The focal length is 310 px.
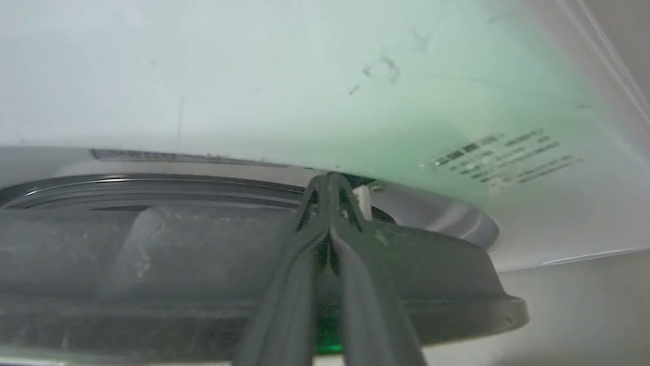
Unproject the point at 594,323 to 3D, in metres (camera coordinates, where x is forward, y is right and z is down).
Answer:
(0.418, 0.370, 0.193)

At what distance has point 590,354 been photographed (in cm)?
41.6

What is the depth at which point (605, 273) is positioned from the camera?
0.418 metres

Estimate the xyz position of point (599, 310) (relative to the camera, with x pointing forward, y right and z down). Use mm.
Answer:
(416, 376, 175)

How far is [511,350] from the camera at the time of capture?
1.626 ft

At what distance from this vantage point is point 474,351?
53.3 centimetres

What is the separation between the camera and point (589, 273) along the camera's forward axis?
1.415 feet

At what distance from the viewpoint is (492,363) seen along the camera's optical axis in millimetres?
508

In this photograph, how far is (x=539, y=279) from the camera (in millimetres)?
479

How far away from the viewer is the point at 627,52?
16.84 inches

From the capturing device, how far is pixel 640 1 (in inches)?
16.57
